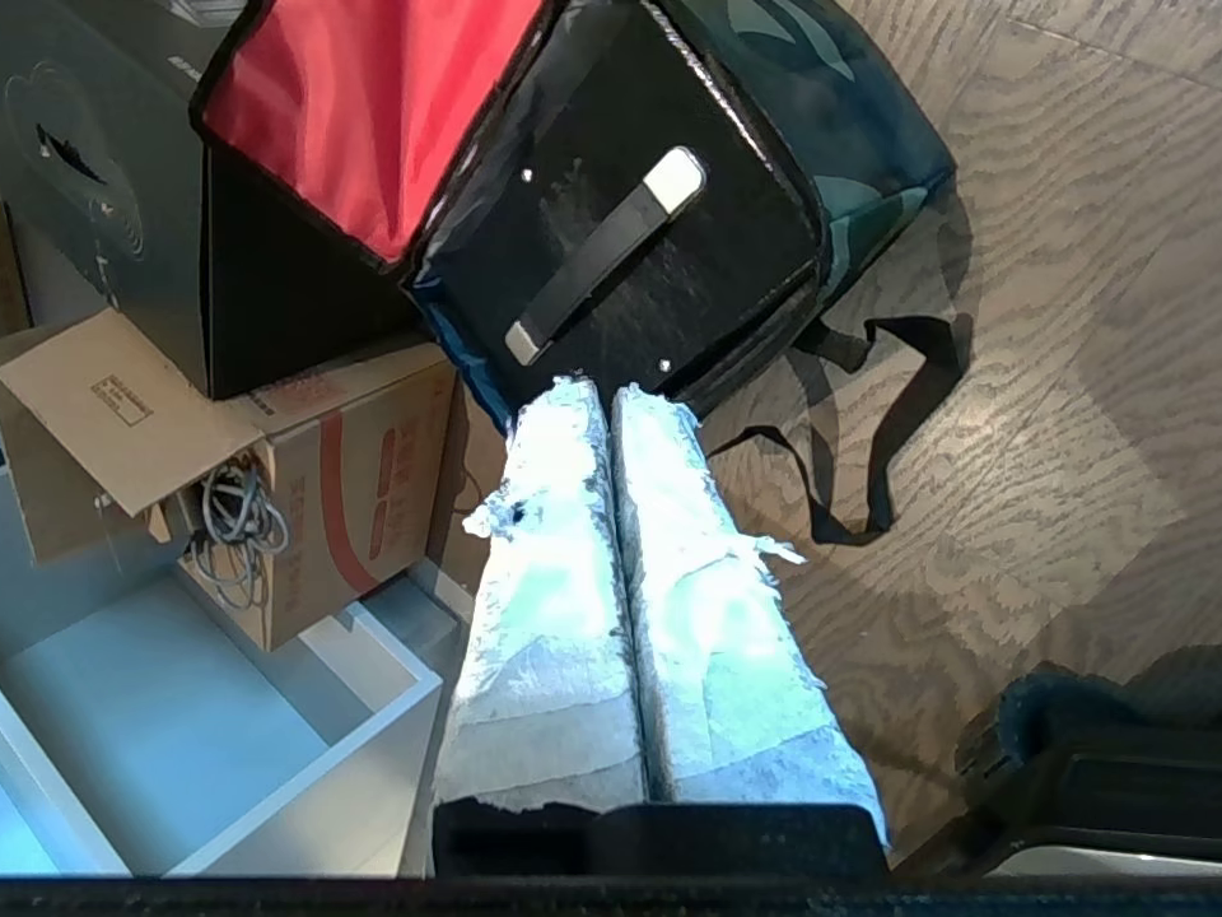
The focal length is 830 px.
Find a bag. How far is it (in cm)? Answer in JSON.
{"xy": [624, 173], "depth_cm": 46.5}
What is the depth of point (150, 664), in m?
1.23
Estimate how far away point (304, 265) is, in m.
0.68
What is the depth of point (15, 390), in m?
0.70
